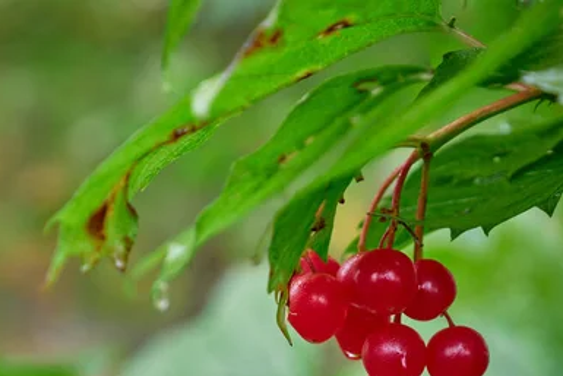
the red berry located at (316, 306) distance from lens - 186 millimeters.
the green leaf located at (290, 154) z-depth - 168 millimeters.
viewer distance to the berry stem located at (435, 147) - 176 millimeters.
the thin red stem located at (421, 205) depth value - 182 millimeters.
